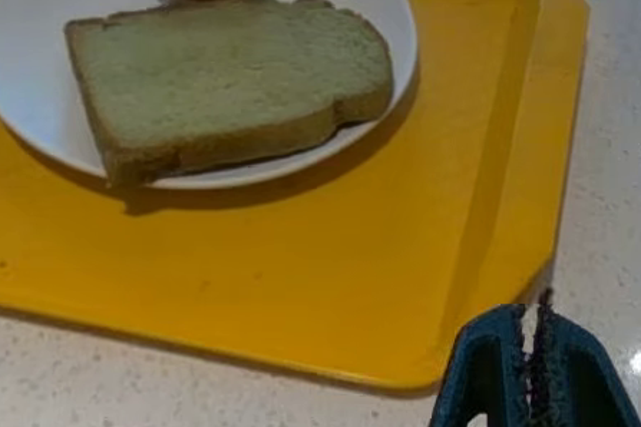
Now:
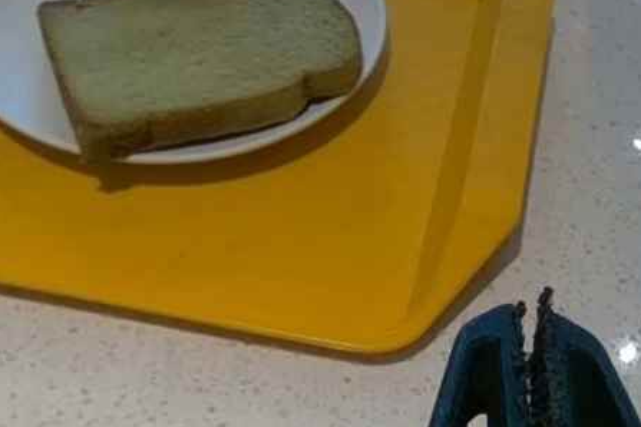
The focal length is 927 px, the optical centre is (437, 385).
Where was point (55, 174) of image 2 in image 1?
[81, 197]
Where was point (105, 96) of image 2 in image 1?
[133, 119]
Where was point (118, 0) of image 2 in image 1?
[146, 19]
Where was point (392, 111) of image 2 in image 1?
[422, 136]
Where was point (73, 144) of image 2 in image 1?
[100, 167]
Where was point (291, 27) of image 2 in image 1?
[322, 50]
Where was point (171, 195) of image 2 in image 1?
[197, 220]
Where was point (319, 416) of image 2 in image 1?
out of view
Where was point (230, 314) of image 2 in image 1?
[257, 346]
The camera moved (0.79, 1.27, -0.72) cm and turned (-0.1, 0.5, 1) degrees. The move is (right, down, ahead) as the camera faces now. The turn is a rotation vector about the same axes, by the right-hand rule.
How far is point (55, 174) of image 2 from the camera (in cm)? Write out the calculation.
Match in image 1: (81, 197)
Lens distortion: small
Corrected for the turn = (81, 197) rotated by (0.1, -0.5, -1) degrees = (68, 201)
Shift in y = 201 - 174 = 27 px
Pixels from centre = 201 - 385 = -184 px
Depth = (focal length * move down - pixels from centre * move ahead) / shift = (927 * 1.27 - (-184) * (-0.72)) / 27 = (1177.29 - 132.48) / 27 = 1044.81 / 27 = 38.7 cm
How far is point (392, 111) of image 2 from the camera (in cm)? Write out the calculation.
Match in image 1: (422, 136)
Lens distortion: small
Corrected for the turn = (422, 136) rotated by (0.1, -0.5, -1) degrees = (410, 135)
Shift in y = 135 - 111 = 24 px
Pixels from centre = 135 - 385 = -250 px
Depth = (focal length * move down - pixels from centre * move ahead) / shift = (927 * 1.27 - (-250) * (-0.72)) / 24 = (1177.29 - 180) / 24 = 997.29 / 24 = 41.6 cm
